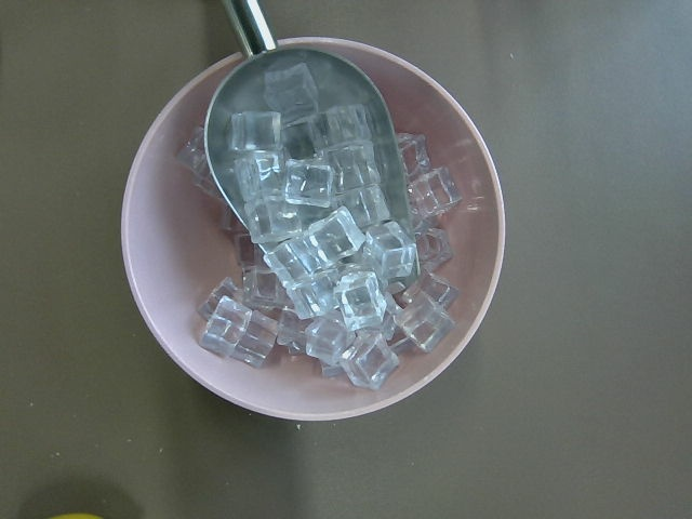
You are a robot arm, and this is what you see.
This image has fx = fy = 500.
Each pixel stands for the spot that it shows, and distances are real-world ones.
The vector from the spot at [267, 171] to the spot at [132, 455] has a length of 23.3 centimetres.
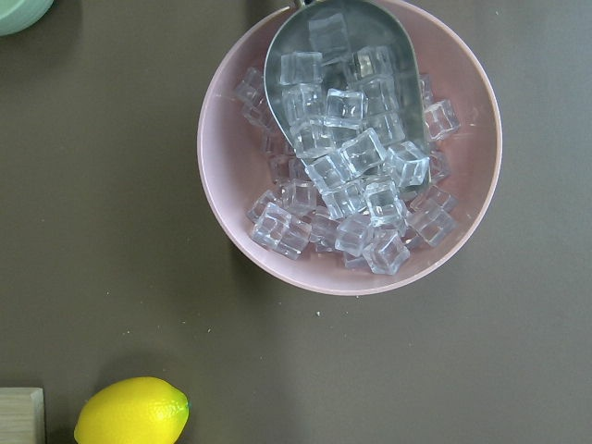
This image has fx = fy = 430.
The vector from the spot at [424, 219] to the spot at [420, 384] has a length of 16.5 centimetres.
